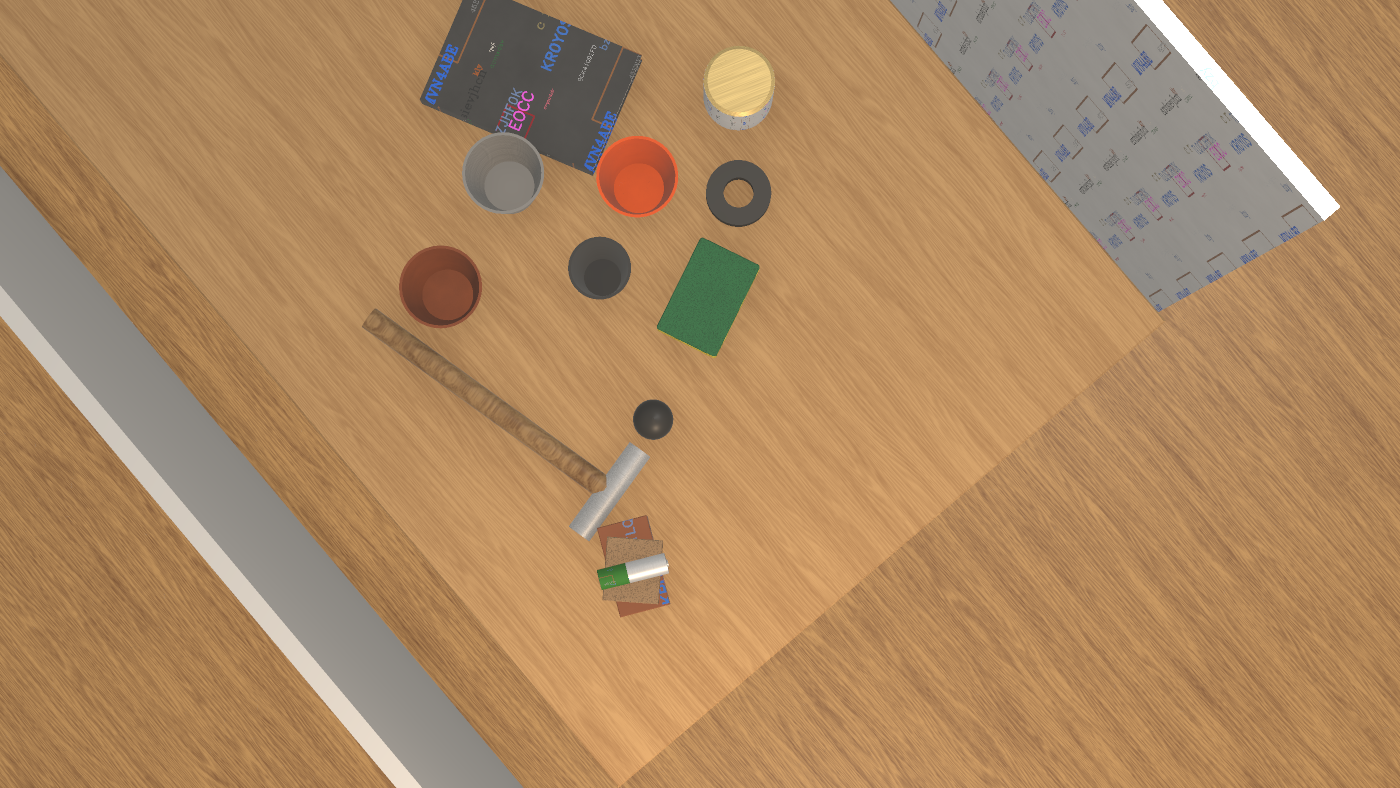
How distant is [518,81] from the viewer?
3.34 metres

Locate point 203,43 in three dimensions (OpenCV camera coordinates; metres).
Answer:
(-0.531, -0.375, 3.370)

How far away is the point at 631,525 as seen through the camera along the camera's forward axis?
3248 mm

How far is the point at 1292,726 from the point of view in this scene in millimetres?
4124

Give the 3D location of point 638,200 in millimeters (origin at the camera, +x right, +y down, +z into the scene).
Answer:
(-66, -206, 3358)

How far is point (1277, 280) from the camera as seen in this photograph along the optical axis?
163.65 inches

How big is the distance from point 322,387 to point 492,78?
14.74 inches

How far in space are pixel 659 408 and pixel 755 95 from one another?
343 mm

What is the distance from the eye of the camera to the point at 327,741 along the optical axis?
412.1cm

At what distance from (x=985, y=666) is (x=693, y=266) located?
1013mm

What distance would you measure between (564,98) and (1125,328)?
64.4 centimetres

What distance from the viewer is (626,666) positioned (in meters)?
3.33

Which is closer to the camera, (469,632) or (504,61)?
(504,61)

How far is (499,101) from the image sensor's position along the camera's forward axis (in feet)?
10.94

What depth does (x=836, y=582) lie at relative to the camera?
3339mm

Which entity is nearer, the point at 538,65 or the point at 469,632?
the point at 538,65
